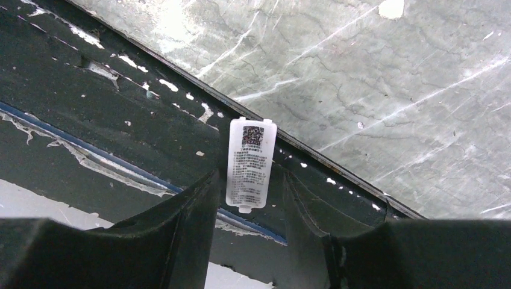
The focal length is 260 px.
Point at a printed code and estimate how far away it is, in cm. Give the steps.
Pixel: (252, 132)
Edge pixels: (243, 134), (263, 137)
Span in the image = √((263 - 243)² + (137 - 134)²) = 20 px
True span ≈ 1.0 cm
Depth = focal length × true span / span in the image = 260 × 1.0 / 20 = 13.0 cm
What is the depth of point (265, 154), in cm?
13.9
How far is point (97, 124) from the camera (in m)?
0.14
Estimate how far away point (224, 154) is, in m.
0.15
